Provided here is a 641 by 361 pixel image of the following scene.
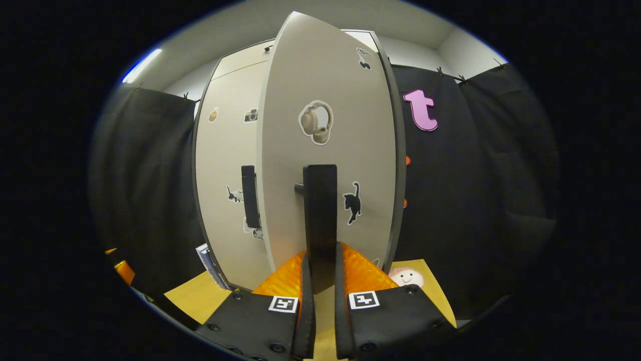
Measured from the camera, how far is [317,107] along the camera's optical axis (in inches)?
5.31

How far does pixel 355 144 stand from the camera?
0.162 metres

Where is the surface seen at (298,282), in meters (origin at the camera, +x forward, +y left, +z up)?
(0.088, 0.015, -0.074)

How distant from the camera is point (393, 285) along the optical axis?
0.239 feet

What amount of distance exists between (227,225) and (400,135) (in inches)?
11.80

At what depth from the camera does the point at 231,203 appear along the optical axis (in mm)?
211

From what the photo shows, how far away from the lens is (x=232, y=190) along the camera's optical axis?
20.8 cm

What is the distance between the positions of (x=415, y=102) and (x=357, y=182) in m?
0.655

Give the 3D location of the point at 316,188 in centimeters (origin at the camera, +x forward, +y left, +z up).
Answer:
(11.9, 0.4, -0.3)

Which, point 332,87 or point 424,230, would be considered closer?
point 332,87

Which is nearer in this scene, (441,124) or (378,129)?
(378,129)

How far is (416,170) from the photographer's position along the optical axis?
1.945 feet

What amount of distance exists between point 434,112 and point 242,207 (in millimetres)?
782

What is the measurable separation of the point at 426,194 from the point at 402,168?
1.740 feet

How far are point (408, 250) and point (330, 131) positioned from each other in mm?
797

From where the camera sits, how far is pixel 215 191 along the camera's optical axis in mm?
213

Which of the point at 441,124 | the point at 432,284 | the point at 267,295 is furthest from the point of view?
the point at 441,124

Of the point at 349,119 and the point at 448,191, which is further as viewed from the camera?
the point at 448,191

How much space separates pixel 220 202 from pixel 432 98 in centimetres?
85.1

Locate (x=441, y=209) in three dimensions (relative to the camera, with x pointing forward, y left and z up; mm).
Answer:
(572, -544, -131)

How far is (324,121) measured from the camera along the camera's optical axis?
0.141 m

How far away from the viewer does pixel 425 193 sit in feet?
1.945

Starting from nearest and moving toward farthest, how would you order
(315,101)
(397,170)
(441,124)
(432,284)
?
(315,101) → (397,170) → (432,284) → (441,124)
